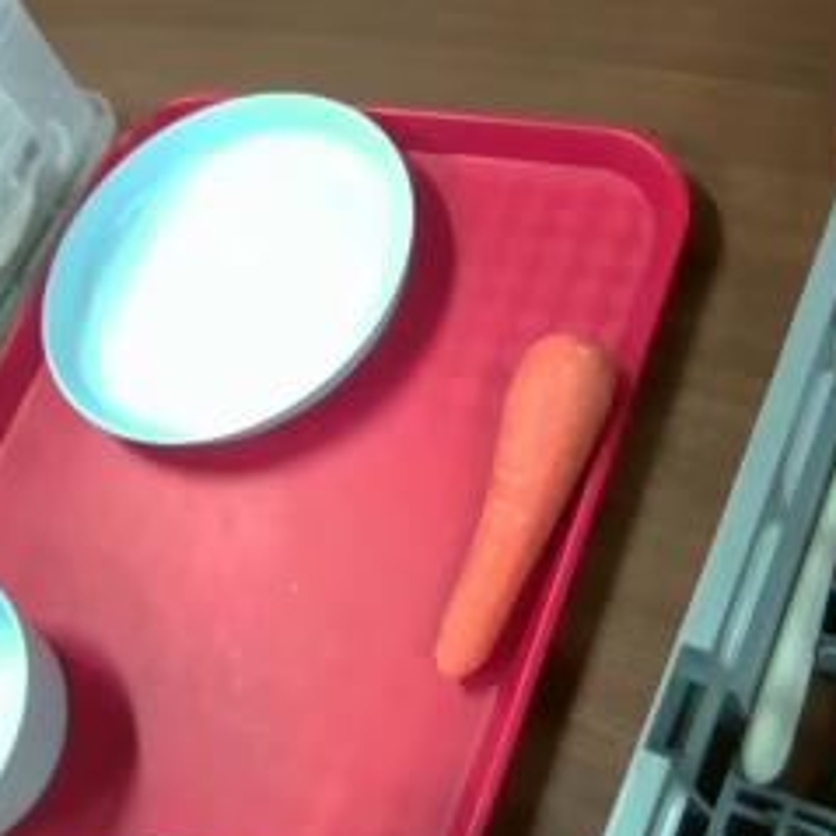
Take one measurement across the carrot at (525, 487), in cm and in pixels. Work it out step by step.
True size ≈ 12.8 cm
Opposite edges: (454, 677), (581, 340)
Apparent size = sqrt((581 - 454)^2 + (677 - 340)^2) = 360 px
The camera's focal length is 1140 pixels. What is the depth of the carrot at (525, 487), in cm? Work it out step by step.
Distance = focal length * true size / apparent size = 1140 * 12.8 / 360 = 40.5 cm
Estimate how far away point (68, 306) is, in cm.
53.8
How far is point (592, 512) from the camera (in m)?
0.402
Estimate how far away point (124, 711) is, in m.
0.452
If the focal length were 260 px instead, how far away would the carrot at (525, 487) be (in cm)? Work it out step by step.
Distance = focal length * true size / apparent size = 260 * 12.8 / 360 = 9.2 cm
